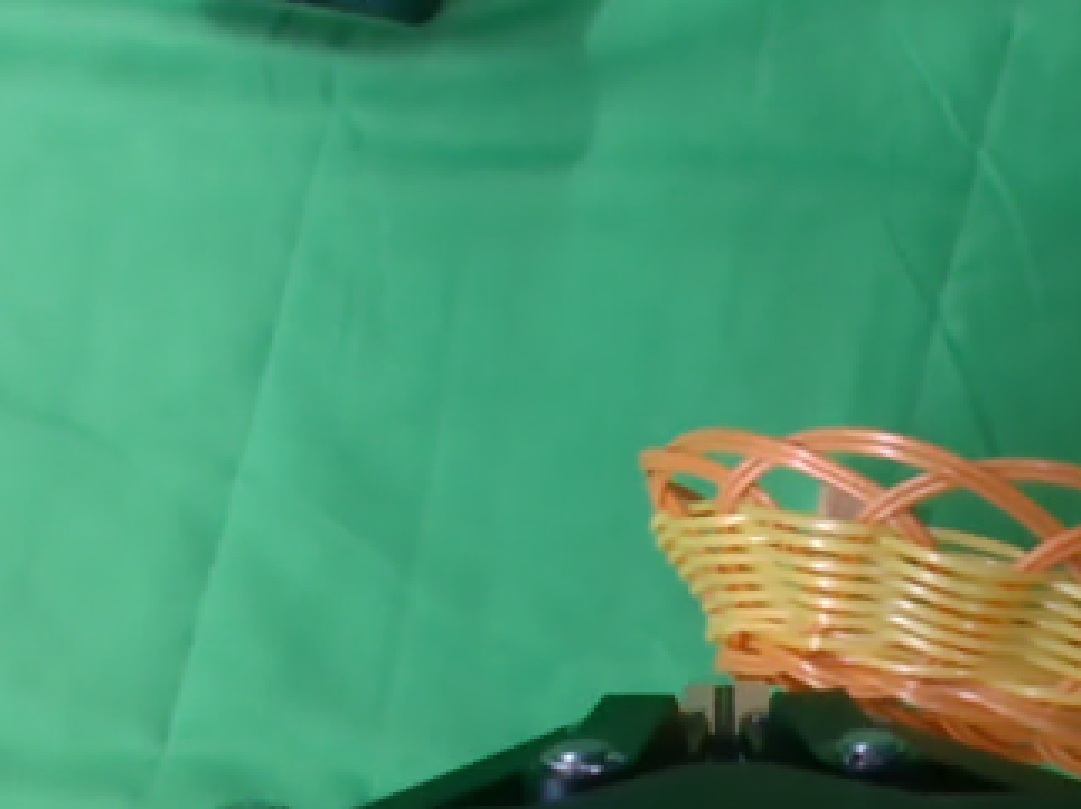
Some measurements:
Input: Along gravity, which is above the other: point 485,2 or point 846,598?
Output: point 846,598
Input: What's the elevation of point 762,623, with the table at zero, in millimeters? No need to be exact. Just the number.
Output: 114
